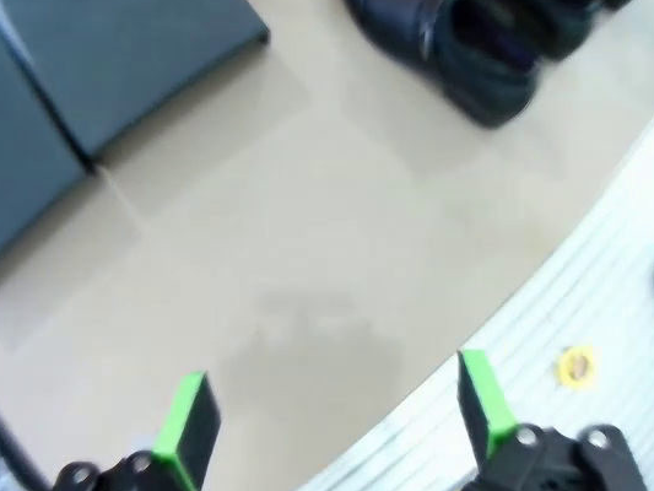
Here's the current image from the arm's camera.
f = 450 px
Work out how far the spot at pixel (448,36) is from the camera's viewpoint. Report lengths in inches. 14.9in
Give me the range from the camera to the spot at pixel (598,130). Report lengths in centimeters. 46.3cm
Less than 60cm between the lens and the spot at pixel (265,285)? Yes
